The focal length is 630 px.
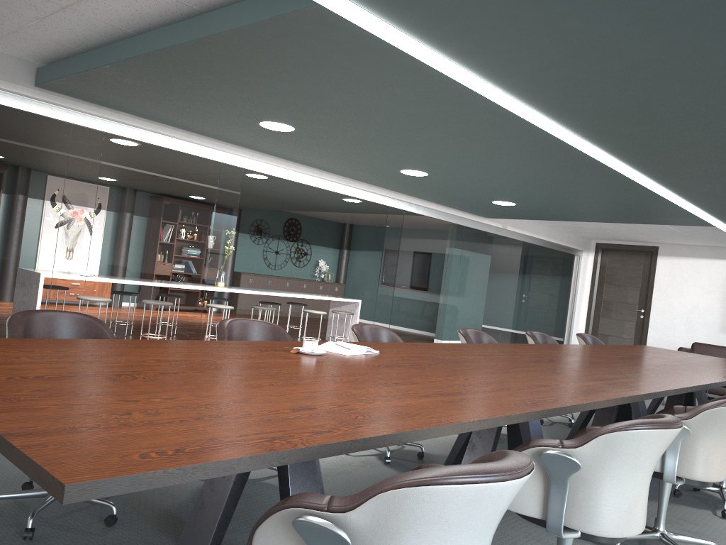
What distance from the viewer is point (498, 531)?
9.32 ft

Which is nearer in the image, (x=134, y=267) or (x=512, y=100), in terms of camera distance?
(x=512, y=100)

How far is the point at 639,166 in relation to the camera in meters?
4.23

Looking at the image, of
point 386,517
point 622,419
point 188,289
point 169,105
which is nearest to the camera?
point 386,517

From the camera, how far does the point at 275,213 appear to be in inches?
525

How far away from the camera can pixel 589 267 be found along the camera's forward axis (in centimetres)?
1095

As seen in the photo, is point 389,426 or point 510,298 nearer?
point 389,426

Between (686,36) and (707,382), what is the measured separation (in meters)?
2.24

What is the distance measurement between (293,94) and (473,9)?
5.15 ft

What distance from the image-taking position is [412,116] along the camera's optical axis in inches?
145

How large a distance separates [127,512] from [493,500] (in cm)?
194

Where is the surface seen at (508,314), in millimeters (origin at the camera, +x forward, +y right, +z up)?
(9273, 2149, -622)

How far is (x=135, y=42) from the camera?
3.25 meters

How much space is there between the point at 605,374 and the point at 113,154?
3731 millimetres

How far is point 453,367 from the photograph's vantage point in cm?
285

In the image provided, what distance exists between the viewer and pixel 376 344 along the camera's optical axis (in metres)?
3.42

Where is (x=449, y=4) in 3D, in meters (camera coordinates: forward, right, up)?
(2.17, 0.30, 0.92)

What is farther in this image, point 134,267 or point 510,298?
point 510,298

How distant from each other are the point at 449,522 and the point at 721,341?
9.92 m

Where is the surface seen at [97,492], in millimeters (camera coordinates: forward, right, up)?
(969, -409, -339)

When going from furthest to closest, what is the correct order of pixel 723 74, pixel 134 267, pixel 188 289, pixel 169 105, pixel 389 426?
pixel 188 289 → pixel 134 267 → pixel 169 105 → pixel 723 74 → pixel 389 426

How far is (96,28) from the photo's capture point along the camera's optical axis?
3350 millimetres

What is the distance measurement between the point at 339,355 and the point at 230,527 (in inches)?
32.6
